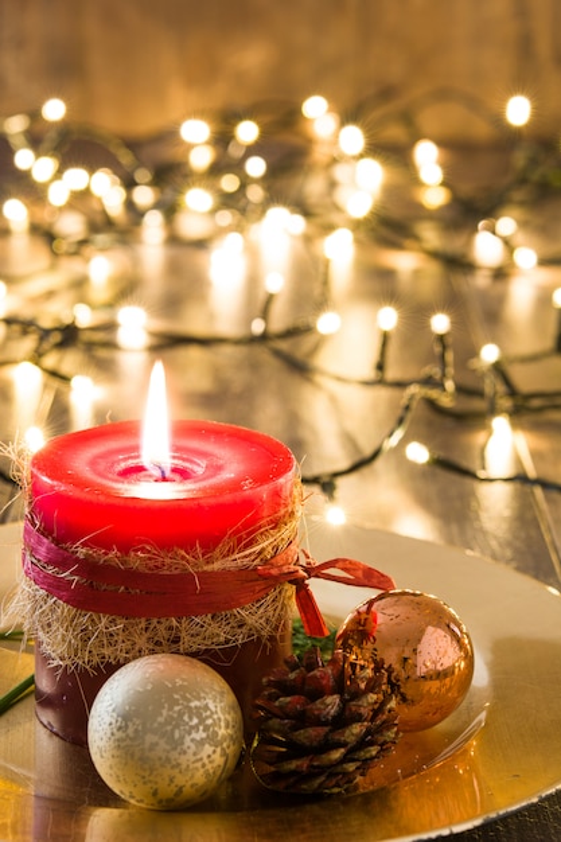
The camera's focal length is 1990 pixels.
Quick check: width of the white speckled ornament ball at pixel (164, 732)? Tell me briefly.
About 3.8 centimetres.

Give me the width of the red candle at pixel (158, 517), please. Tell me briefly.
Something like 7.9 centimetres.

Let's figure out how wide the pine cone is. Tell me briefly.
About 3.4 centimetres.

